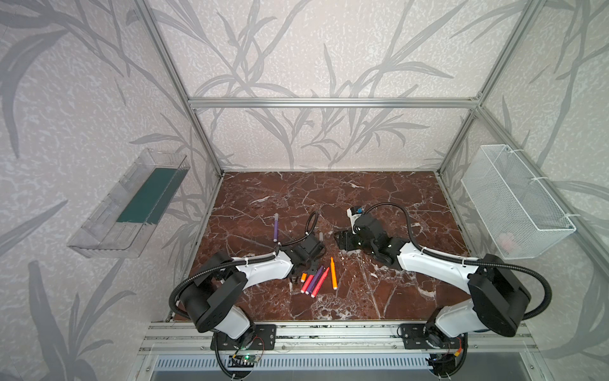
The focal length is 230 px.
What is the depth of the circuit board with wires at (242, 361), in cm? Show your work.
Endpoints: (228, 361), (256, 361)
Real size ≈ 9.0 cm
Size in pixels = 256 - 228 = 28 px
Distance = focal length * real size / size in pixels = 230 * 9.0 / 28 = 73.9 cm
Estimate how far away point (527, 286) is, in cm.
76.8
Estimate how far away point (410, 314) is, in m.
0.804
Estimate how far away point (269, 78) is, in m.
0.910
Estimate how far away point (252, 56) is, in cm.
85.0
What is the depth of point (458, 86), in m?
0.941
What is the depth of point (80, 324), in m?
0.557
